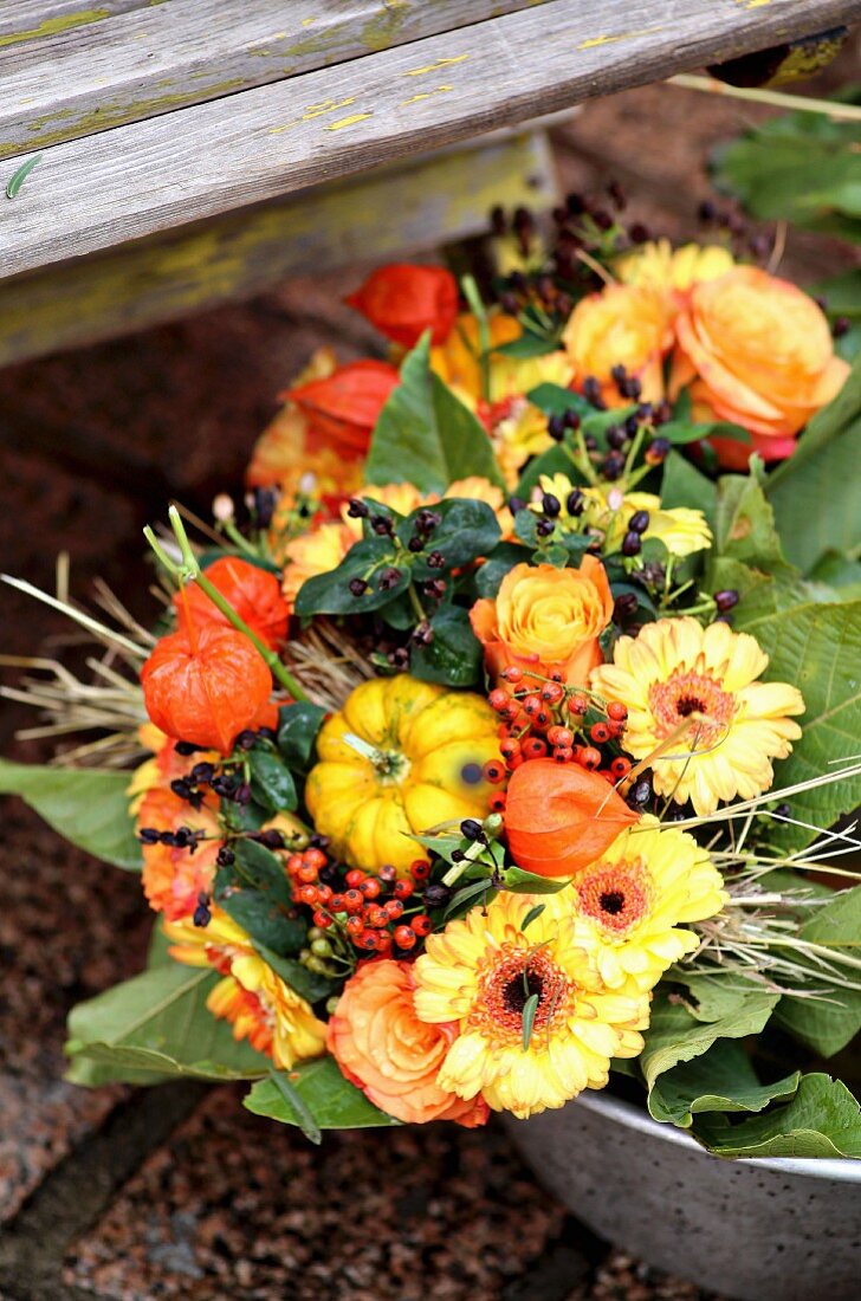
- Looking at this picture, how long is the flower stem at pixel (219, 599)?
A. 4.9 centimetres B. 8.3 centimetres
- B
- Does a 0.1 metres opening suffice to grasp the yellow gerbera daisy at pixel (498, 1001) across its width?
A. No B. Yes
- B
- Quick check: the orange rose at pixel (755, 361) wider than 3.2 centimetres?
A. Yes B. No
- A
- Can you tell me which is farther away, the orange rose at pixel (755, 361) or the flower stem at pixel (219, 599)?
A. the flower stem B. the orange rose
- B
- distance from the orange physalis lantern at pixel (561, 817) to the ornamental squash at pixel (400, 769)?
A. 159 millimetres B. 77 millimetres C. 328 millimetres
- B
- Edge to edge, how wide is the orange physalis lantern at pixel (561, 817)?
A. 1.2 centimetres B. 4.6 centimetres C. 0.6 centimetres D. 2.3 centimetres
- B
